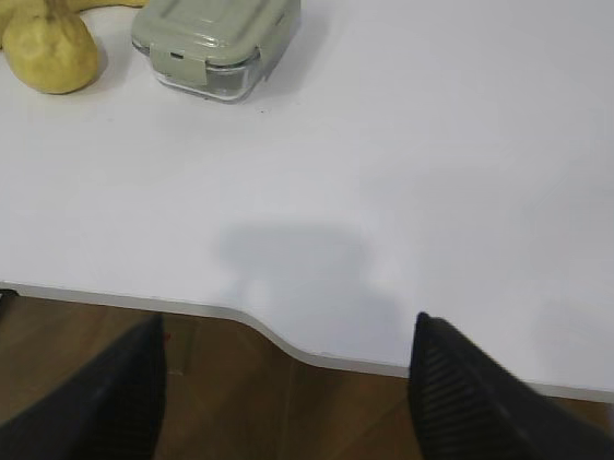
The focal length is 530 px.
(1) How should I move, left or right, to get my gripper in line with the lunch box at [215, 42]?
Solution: left
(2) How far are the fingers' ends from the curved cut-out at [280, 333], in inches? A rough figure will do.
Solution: approximately 8 in
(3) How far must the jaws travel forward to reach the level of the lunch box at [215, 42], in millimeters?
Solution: approximately 319 mm
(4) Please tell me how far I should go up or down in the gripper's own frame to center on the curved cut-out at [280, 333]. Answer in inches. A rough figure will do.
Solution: down: 4 in
